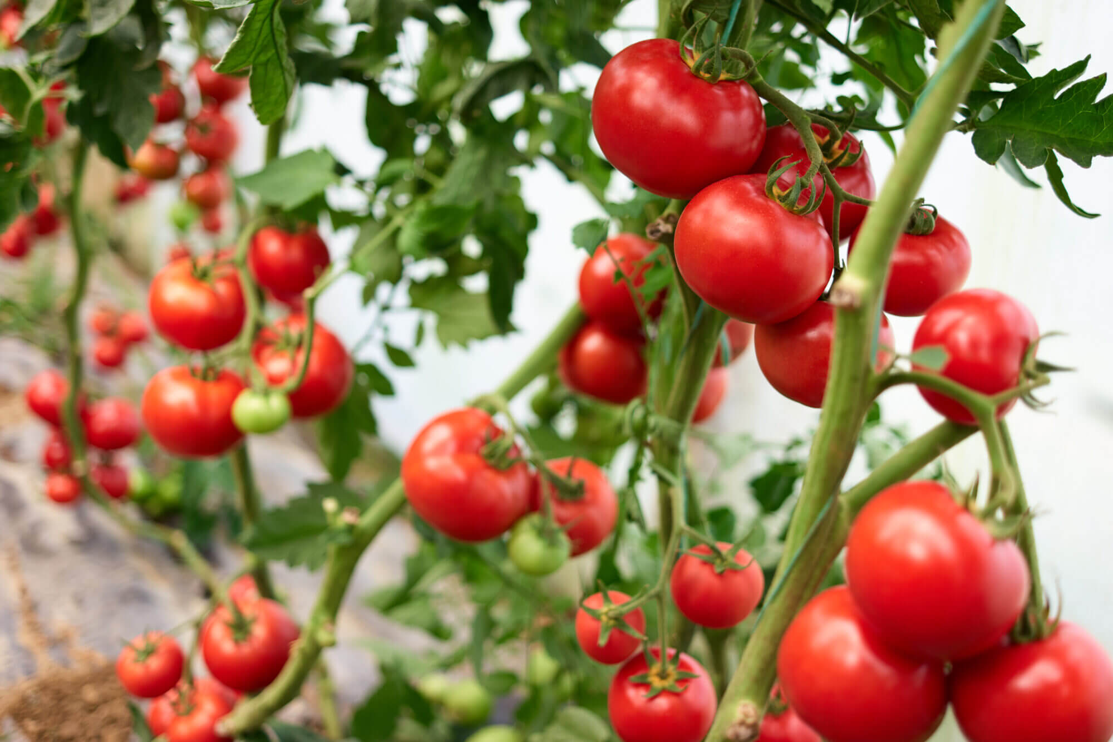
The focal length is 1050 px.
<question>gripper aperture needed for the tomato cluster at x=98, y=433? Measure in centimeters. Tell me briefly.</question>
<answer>Looks like 10.4cm.</answer>
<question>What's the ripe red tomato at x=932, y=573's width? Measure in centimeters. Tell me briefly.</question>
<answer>I'd say 6.7cm.</answer>
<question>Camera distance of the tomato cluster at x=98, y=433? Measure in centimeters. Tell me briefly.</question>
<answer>Approximately 103.7cm.</answer>
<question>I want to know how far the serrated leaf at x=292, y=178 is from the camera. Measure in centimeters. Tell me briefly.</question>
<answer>Estimated at 68.5cm.</answer>
